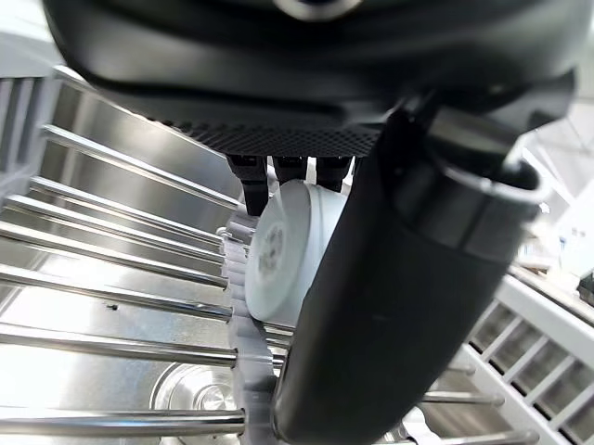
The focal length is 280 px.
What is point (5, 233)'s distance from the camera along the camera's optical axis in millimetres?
122

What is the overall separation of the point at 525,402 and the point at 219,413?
236 millimetres

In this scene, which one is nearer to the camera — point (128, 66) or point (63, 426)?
point (128, 66)

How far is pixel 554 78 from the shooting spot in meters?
0.045

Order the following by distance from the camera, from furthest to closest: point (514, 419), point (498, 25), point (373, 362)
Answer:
point (514, 419), point (373, 362), point (498, 25)

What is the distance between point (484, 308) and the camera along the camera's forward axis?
0.061 m

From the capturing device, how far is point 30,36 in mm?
141

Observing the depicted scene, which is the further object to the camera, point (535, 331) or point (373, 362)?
point (535, 331)

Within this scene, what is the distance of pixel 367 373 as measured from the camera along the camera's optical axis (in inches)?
2.54

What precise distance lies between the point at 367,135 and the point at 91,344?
12.2 centimetres

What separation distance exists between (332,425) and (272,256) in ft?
0.231

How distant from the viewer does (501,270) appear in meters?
0.055

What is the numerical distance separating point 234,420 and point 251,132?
3.67 inches

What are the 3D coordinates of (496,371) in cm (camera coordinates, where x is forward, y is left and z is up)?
(23.2, -15.6, -11.3)

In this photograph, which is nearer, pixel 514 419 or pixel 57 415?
pixel 57 415

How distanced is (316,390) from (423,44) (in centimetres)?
7.7

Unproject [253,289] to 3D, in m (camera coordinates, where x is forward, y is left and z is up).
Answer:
(0.136, 0.028, -0.026)

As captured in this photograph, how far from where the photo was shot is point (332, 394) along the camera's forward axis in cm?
7.0

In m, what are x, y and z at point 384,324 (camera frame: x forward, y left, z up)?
(0.059, -0.016, -0.019)

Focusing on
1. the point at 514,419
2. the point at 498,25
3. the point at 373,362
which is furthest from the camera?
the point at 514,419

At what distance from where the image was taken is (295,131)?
0.075m

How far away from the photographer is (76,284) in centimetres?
11.5

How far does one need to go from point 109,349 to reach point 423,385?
0.113m
